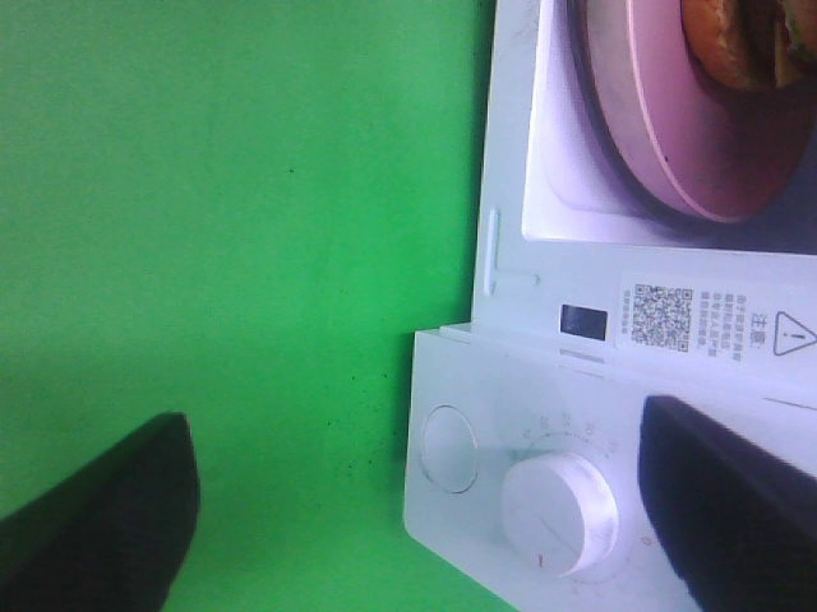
lateral/vertical alignment correction for the white knob at x=559, y=509
(Use "N/A" if it's out of view.) -> 4.9 cm to the right, 6.9 cm down
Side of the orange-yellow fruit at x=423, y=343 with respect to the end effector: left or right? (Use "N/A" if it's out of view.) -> N/A
How far does the burger at x=747, y=46 sit to either side of the jaws? (Use "N/A" if it's out of view.) -> 16.7 cm to the right
Is the round button at x=448, y=449 rightward of where the gripper currently is? (Use "N/A" if it's out of view.) -> Yes
